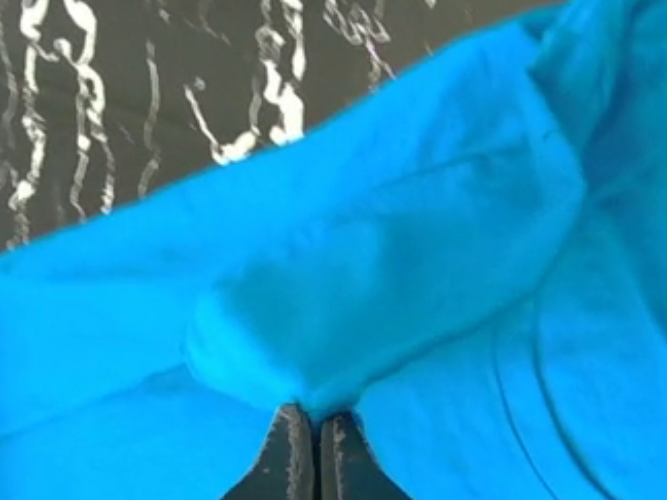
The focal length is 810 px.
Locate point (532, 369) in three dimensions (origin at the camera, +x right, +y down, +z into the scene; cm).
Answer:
(6.9, 4.2, 27.9)

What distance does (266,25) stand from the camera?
0.376 meters

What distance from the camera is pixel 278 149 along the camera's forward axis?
0.341 metres

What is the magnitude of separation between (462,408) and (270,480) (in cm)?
19.8

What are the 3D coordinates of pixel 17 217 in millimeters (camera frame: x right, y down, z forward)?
(-185, -19, 473)

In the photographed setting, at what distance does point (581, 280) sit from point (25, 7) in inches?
14.57

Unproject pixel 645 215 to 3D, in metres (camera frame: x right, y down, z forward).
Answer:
(0.101, -0.011, 0.264)

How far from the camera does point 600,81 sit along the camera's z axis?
0.261 m

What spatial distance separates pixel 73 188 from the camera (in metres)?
0.445

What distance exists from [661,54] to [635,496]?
0.143m

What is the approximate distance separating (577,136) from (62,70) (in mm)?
309

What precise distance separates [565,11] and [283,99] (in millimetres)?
137

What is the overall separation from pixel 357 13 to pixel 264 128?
0.065 meters

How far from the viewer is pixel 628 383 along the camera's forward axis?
0.859ft

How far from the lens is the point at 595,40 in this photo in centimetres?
26.1

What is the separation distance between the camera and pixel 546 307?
0.278m

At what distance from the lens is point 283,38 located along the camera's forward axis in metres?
0.370

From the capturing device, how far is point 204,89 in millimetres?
394
